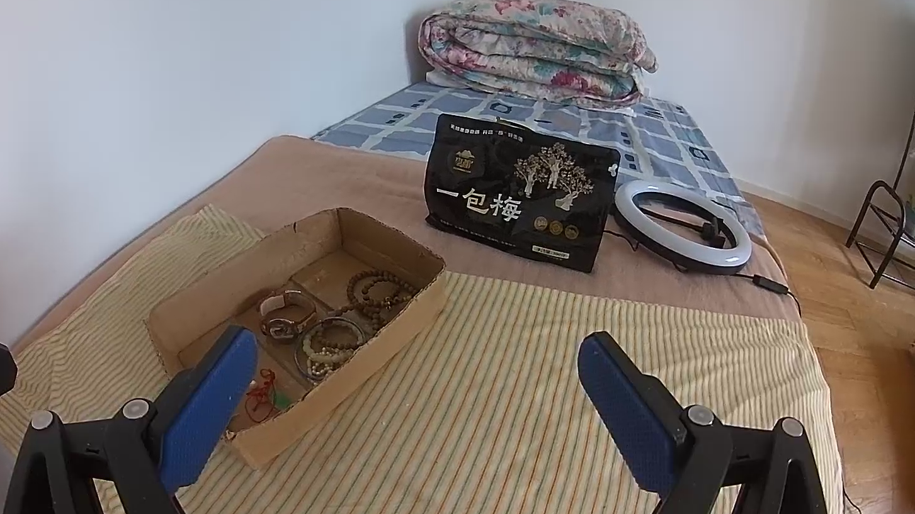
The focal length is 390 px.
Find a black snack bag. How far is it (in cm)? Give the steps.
Pixel: (507, 186)
Opposite edges: (503, 250), (533, 131)
Apparent span = sqrt((533 - 503)^2 + (250 - 131)^2) = 123 px
Real span ≈ 15.2 cm
Depth = focal length * real span / apparent span = 390 * 15.2 / 123 = 48.2 cm
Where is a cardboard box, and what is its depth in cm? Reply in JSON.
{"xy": [315, 255], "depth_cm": 44.6}
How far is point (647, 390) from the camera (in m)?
0.07
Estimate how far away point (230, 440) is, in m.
0.20
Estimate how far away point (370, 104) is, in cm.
107.5
